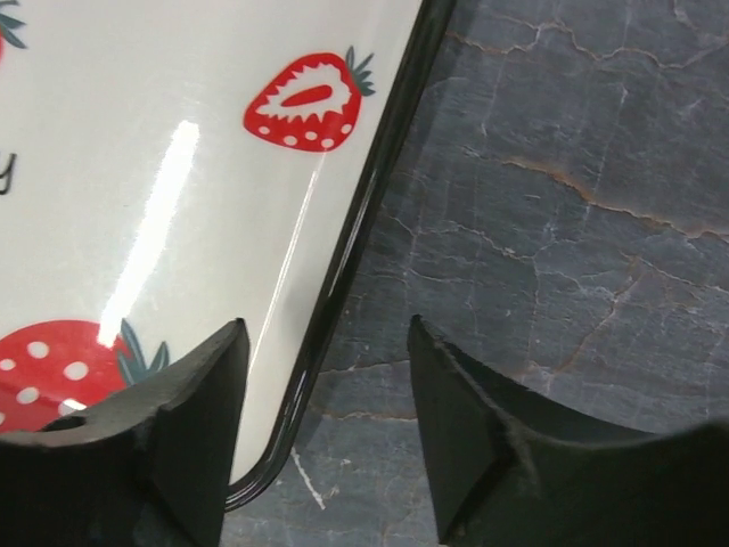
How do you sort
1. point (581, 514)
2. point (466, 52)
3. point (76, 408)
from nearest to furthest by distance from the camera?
point (581, 514), point (466, 52), point (76, 408)

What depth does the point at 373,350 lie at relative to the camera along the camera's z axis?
18.1cm

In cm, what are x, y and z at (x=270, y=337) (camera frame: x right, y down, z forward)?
(-3.4, 2.3, 17.7)

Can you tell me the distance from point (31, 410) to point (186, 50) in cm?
15.0

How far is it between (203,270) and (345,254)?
2.01 inches

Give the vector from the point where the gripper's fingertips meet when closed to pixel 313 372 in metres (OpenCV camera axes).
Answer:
(-0.008, 0.019, 0.031)

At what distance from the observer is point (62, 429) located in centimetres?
6.9

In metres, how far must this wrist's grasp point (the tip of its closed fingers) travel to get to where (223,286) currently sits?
0.05

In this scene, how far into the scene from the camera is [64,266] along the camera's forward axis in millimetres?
173

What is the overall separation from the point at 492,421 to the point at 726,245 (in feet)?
0.46

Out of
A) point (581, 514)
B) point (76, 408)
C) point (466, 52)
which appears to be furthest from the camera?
point (76, 408)

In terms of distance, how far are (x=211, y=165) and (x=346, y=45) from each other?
2.32 inches

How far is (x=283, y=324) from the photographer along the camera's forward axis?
17.5 cm

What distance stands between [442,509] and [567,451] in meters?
0.07

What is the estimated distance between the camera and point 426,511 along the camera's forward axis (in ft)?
0.64

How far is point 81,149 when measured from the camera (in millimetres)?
163

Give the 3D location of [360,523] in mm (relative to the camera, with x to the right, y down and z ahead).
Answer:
(-2, 101, 198)

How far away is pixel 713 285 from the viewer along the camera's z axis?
6.80 inches

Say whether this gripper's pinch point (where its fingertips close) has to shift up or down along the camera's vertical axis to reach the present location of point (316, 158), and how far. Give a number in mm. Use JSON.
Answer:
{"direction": "up", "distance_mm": 55}

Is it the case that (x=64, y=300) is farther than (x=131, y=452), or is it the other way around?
(x=64, y=300)

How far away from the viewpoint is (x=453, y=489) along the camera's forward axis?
0.10 meters

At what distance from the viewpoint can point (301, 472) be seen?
0.19m

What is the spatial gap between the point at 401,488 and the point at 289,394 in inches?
2.32

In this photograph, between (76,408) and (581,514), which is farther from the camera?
(76,408)

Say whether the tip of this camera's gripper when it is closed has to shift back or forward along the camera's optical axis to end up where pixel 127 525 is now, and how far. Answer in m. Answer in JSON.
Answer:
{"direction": "back", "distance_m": 0.086}

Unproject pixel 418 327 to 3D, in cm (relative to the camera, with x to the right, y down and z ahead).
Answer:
(1.5, 1.5, 14.2)

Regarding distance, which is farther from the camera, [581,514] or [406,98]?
[406,98]
